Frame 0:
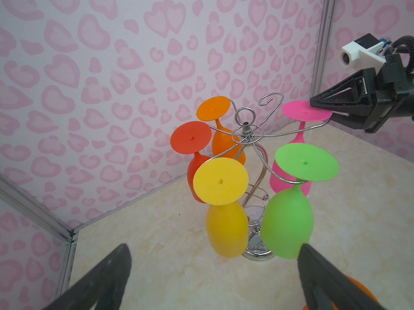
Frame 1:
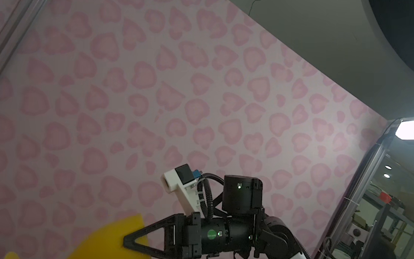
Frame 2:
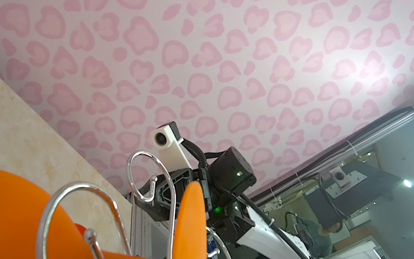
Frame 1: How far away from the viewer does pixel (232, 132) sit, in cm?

77.1 centimeters

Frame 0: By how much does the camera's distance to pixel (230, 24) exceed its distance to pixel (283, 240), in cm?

29.3 centimeters

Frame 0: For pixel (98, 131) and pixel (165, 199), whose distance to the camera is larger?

pixel (165, 199)

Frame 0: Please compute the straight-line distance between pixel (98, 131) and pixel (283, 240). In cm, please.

58.2 centimeters

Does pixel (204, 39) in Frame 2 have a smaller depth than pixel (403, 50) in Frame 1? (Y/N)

Y

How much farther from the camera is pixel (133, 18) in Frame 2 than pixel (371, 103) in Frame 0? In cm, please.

41.2 centimeters

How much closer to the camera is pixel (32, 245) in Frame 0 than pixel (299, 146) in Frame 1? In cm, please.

21.1 centimeters

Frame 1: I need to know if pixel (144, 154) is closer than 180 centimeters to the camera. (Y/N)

Y

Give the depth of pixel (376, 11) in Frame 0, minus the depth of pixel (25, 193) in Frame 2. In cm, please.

40.3 centimeters

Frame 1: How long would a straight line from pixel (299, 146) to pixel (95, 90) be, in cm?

60.6 centimeters

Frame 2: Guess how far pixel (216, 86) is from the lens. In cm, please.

79.1 centimeters

